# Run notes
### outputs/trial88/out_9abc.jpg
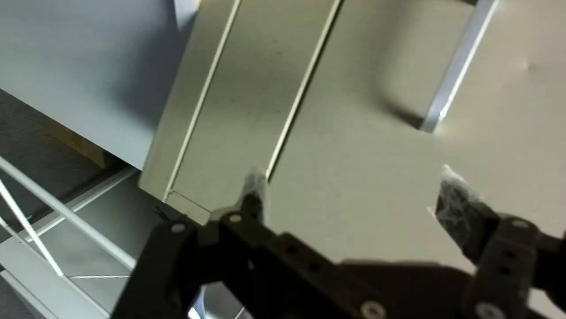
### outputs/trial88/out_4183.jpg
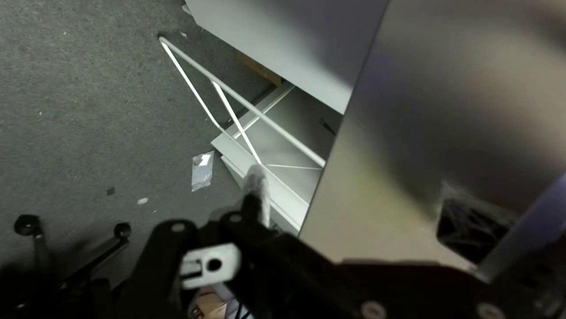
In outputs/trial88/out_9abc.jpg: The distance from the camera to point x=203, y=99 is twenty-eight centimetres.
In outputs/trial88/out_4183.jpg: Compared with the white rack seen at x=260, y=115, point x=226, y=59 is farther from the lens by thirty-four centimetres.
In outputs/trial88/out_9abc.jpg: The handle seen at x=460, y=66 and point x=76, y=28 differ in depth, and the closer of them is the handle seen at x=460, y=66.
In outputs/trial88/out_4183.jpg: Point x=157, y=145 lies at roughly one hundred seven centimetres from the camera.
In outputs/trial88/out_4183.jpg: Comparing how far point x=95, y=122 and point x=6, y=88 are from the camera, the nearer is point x=6, y=88.
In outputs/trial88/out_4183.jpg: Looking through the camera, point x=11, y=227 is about eighty-six centimetres away.
